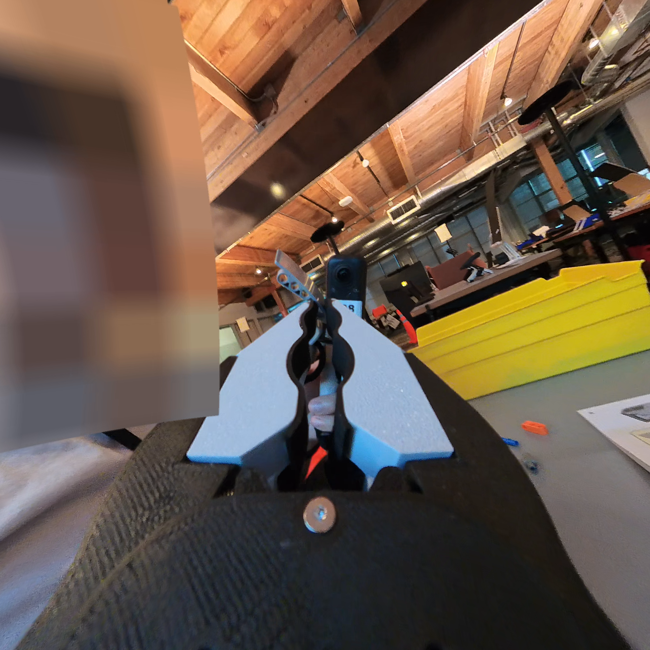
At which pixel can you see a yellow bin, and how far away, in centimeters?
[527, 334], 35.5 centimeters

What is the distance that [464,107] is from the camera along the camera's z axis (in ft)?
15.53

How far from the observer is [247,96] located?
2.82 m

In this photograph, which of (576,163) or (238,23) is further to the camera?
(576,163)

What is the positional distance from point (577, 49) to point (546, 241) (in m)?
2.90

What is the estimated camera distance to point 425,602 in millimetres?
40

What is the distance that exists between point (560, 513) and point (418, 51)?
3.27m

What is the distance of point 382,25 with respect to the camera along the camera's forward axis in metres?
2.36

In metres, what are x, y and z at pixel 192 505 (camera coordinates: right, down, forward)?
(-0.027, 0.036, 0.055)

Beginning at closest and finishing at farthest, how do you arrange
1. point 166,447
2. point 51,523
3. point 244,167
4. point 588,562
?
1. point 166,447
2. point 588,562
3. point 51,523
4. point 244,167

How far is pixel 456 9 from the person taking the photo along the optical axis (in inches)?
83.79

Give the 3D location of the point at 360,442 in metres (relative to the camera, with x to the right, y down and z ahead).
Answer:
(0.009, 0.030, 0.069)

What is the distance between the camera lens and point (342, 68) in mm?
2553

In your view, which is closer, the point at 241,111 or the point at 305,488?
the point at 305,488

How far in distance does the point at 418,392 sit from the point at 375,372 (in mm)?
14

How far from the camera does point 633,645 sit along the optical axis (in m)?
0.12

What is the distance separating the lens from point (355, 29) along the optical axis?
241.2 centimetres

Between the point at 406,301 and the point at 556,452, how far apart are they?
208.4 cm
